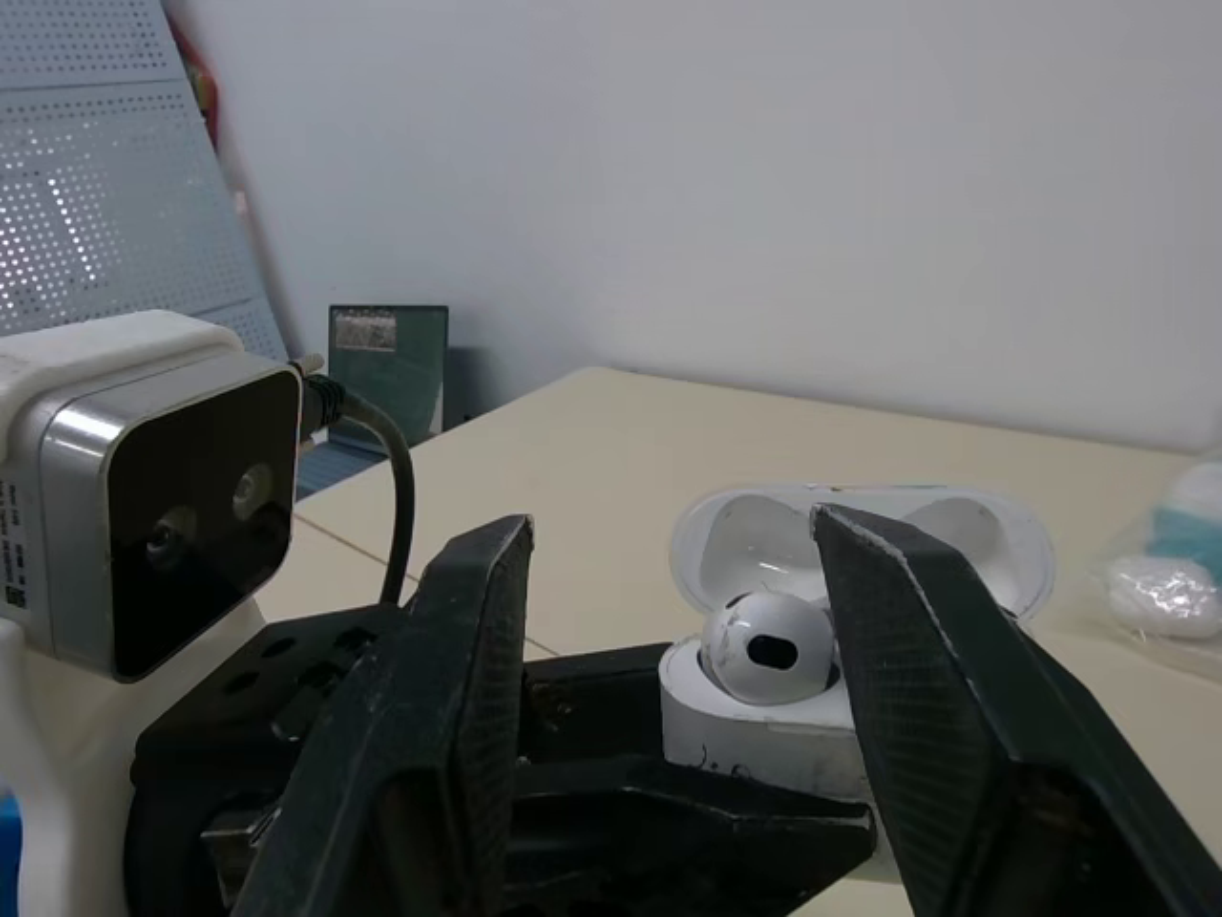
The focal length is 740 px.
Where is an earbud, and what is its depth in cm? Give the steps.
Location: (766, 648)
Endpoints: (767, 593), (767, 703)
Size in the image = 703 − 593 = 110 px
Physical size ≈ 1.5 cm
Distance from the camera = focal length × physical size ÷ size in the image = 740 × 1.5 ÷ 110 = 10.1 cm
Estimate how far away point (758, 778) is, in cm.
9.6
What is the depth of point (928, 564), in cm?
7.5
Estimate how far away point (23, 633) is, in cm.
9.7
